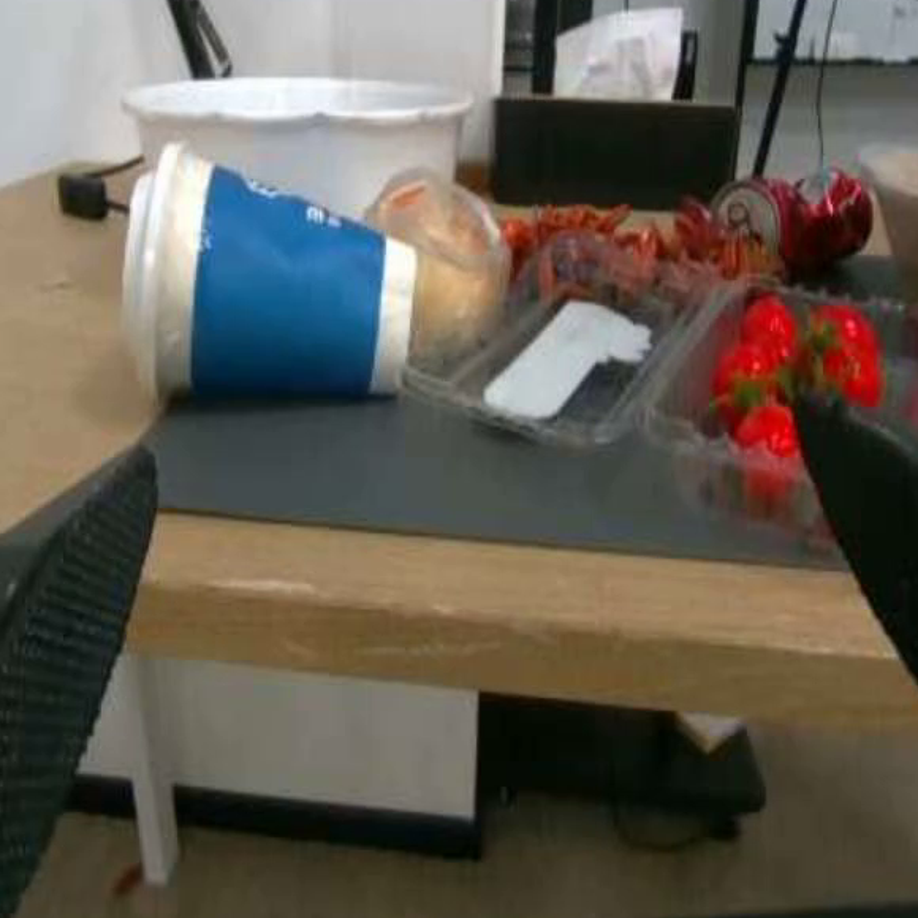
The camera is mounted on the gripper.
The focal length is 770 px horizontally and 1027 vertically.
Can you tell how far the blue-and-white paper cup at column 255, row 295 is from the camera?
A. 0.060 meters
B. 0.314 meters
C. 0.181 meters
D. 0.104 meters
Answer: B
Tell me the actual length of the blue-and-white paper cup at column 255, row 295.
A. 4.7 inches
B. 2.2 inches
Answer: A
